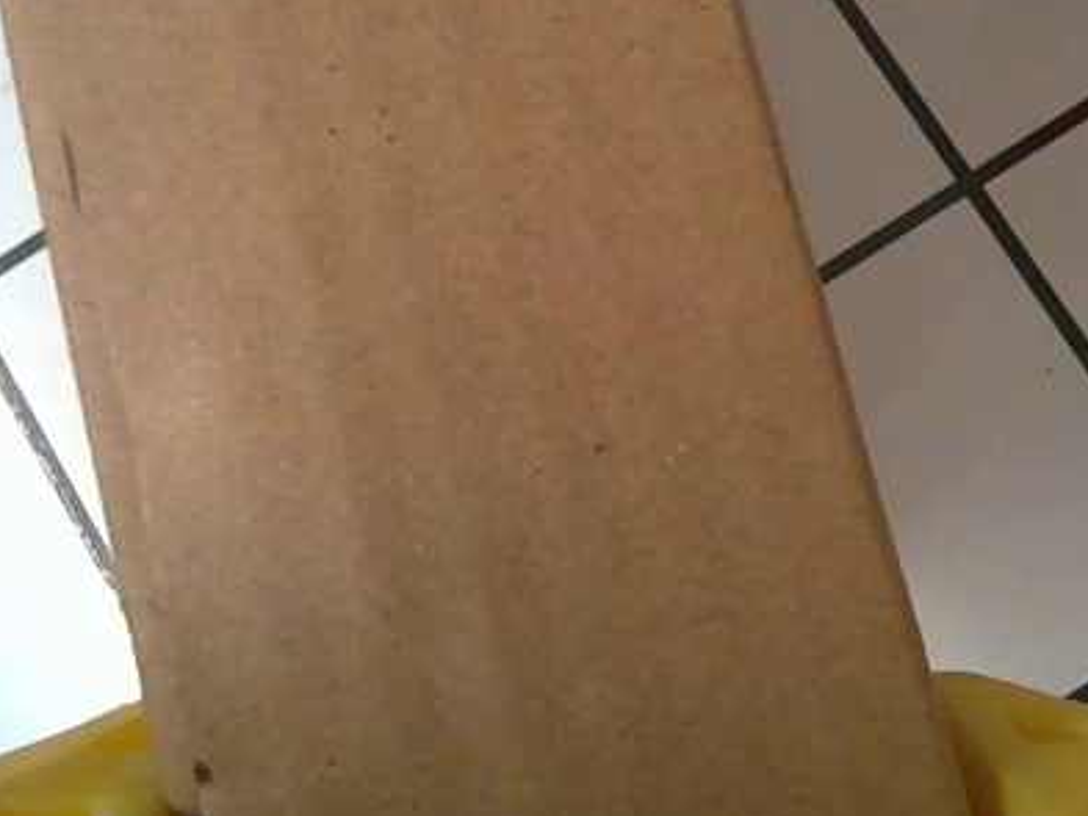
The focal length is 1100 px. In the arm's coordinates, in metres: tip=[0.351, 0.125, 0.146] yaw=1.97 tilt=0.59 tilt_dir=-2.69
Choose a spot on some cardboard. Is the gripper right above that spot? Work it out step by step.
Cardboard: at (516, 598)
Going straight down, the gripper lands at: (591, 738)
Offset right in the image ≈ -0.005 m
Offset up in the image ≈ 0.015 m
Image right, in the arm's axes = (cos(yaw), sin(yaw)) = (cos(1.97), sin(1.97)) = (-0.389, 0.921)
Image up, in the arm's axes = (-sin(yaw), cos(yaw)) = (-0.921, -0.389)
Move = offset right * image right + offset up * image up = -0.005 * (-0.389, 0.921) + 0.015 * (-0.921, -0.389) = (-0.012, -0.010) m
Goal = tip + move = (0.351, 0.125) + (-0.012, -0.010) = (0.339, 0.115) m
Length of the move = sqrt((-0.012)^2 + (-0.010)^2) = 0.016 m
Lined up (within 0.02 m)? 0.016 < 0.02, so yes
